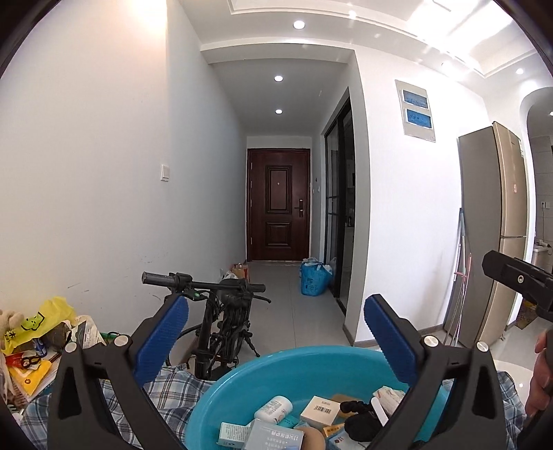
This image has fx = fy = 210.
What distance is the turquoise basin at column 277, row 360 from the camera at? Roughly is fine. About 31 centimeters
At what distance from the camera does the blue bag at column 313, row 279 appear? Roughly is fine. About 256 centimeters
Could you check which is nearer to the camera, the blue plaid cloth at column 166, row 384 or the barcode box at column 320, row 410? The barcode box
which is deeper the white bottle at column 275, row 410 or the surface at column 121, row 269 The surface at column 121, row 269
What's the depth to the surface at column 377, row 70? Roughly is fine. About 117 centimeters
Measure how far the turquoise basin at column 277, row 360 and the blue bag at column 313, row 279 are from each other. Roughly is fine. About 232 centimeters
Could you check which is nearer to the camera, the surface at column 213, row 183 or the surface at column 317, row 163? The surface at column 213, row 183
